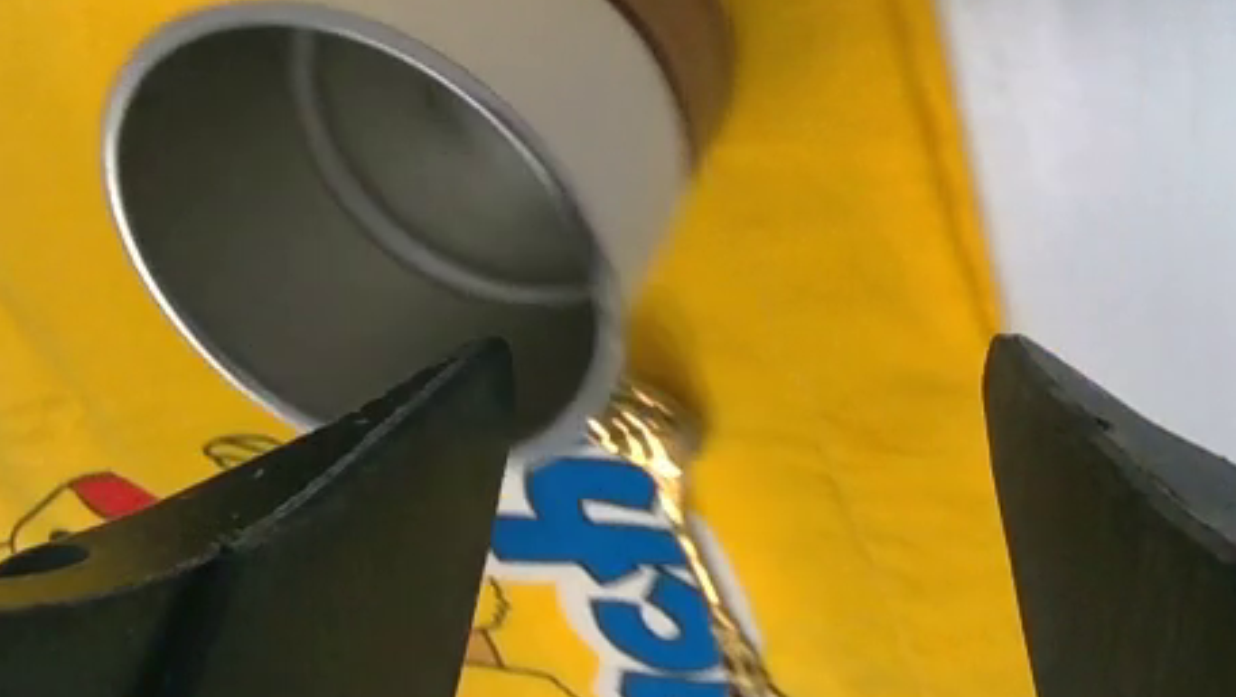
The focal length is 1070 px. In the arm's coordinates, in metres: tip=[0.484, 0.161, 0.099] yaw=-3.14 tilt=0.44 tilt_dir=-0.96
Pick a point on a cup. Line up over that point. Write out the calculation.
Cup: pixel (418, 196)
Going straight down, the gripper lands at: (842, 137)
Error right in the image ≈ -0.066 m
Error up in the image ≈ 0.001 m
Image right, in the arm's axes = (cos(yaw), sin(yaw)) = (cos(-3.14), sin(-3.14)) = (-1.000, -0.002)
Image up, in the arm's axes = (-sin(yaw), cos(yaw)) = (0.002, -1.000)
Move = error right × image right + error up × image up = -0.066 × (-1.000, -0.002) + 0.001 × (0.002, -1.000) = (0.066, -0.001) m
New position = tip + move = (0.484, 0.161) + (0.066, -0.001) = (0.550, 0.160) m
Distance to move = √(0.066² + (-0.001)²) = 0.066 m
Lined up already (within 0.02 m)? 0.066 ≥ 0.02, so no
